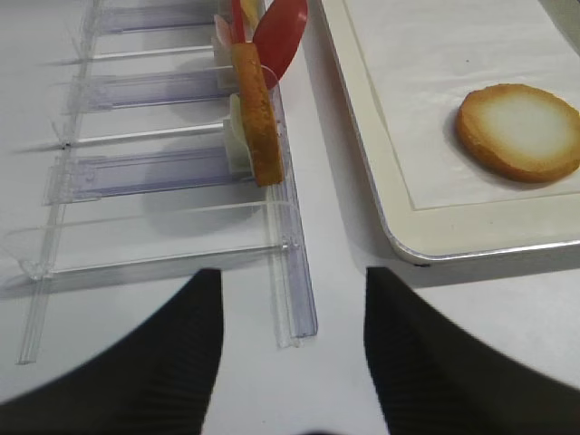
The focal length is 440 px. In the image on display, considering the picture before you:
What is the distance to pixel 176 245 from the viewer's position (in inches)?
13.19

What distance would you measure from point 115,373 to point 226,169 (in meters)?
0.308

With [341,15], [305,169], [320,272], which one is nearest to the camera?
[320,272]

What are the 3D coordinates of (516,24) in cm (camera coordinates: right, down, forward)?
(24.1, -18.5, 47.9)

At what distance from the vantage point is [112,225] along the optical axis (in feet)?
1.131

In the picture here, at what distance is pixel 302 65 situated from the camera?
44.5 centimetres

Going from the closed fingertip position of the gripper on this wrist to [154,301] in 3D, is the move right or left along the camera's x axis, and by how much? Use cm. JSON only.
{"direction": "left", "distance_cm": 9.7}

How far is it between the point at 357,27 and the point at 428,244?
26.4cm

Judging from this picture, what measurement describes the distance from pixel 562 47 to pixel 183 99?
0.385m

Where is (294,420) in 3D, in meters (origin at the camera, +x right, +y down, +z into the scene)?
(0.002, 0.136, 0.272)

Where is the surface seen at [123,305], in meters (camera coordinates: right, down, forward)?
(-0.116, 0.076, 0.311)

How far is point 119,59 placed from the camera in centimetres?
45.0

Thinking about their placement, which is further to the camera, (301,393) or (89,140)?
(89,140)

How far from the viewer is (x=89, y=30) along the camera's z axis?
1.554 feet

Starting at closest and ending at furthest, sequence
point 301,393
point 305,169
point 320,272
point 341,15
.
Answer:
point 301,393 < point 320,272 < point 305,169 < point 341,15

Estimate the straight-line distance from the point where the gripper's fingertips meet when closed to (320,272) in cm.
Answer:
20.5

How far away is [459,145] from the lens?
38.5 centimetres

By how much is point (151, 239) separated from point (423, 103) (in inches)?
10.57

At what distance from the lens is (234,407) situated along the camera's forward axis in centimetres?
27.6

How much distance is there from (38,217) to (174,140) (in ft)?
0.403

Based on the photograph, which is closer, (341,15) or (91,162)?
(91,162)

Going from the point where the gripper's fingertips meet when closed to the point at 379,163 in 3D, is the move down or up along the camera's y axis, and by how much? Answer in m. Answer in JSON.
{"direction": "up", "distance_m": 0.054}

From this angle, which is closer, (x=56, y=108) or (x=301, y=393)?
(x=301, y=393)

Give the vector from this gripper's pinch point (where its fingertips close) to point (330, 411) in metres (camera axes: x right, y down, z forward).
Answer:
(0.023, 0.104, 0.153)

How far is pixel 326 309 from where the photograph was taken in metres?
0.308

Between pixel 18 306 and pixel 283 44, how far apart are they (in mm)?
281

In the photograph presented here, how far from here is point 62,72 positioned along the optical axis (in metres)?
0.441
